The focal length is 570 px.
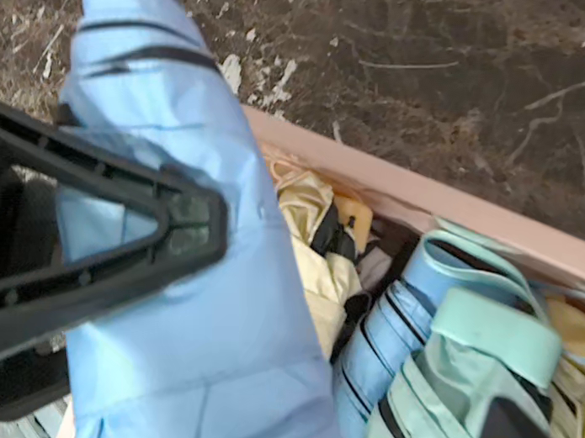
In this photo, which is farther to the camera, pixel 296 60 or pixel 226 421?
pixel 296 60

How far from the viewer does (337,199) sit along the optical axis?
1.021ft

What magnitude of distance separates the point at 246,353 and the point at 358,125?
0.974 feet

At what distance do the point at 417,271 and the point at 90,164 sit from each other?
22.6cm

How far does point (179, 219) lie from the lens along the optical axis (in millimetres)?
128

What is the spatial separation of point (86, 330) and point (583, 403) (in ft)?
0.77

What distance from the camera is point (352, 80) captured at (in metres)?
0.41

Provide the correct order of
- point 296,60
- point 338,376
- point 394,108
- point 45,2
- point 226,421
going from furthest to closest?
1. point 45,2
2. point 296,60
3. point 394,108
4. point 338,376
5. point 226,421

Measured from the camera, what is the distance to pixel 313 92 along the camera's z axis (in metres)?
0.42

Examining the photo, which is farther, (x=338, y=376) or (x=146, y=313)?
(x=338, y=376)

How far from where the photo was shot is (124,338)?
0.420ft

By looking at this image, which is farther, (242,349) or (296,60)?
(296,60)

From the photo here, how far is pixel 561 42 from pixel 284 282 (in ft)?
1.01

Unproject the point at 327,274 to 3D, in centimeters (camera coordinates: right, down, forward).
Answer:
(1.5, 2.4, 29.5)

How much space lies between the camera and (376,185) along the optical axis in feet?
0.82

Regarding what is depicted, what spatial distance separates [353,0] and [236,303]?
33.6cm

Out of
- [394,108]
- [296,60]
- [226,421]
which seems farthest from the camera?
[296,60]

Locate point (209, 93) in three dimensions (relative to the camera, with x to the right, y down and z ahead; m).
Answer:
(-0.021, -0.029, 0.137)

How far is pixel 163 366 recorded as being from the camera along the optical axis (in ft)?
0.42

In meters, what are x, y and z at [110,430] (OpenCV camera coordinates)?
(-0.041, 0.043, 0.128)

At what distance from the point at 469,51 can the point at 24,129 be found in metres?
0.33

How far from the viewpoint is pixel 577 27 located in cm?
36.5

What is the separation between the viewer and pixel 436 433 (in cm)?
27.1
